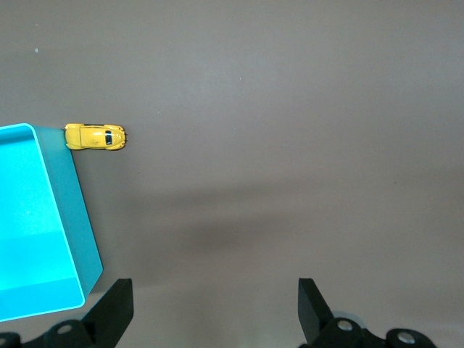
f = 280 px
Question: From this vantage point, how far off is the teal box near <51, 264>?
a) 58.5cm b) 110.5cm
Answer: a

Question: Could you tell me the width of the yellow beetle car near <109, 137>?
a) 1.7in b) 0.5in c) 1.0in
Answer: a

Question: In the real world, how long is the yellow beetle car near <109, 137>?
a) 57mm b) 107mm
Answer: b

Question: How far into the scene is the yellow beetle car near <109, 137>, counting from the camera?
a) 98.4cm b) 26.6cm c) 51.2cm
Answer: c

